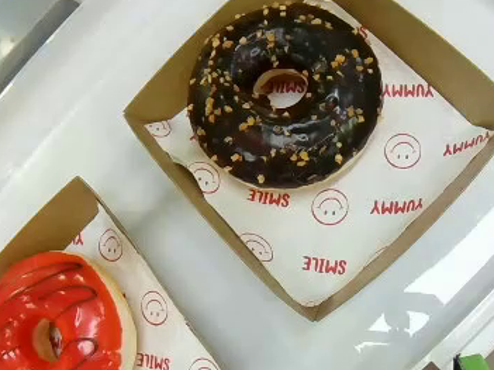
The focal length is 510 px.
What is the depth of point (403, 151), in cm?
23.7
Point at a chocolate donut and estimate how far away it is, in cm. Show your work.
Position in the image: (293, 145)
Edge pixels: (189, 95), (380, 95)
Size in pixels = 380 - 189 = 191 px
Physical size ~ 8.9 cm
Distance from the camera = focal length * physical size / size in pixels = 510 * 8.9 / 191 = 23.8 cm
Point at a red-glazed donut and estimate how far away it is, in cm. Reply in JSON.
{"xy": [48, 291], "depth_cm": 24.4}
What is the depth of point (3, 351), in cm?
24.2
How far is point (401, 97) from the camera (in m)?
0.239
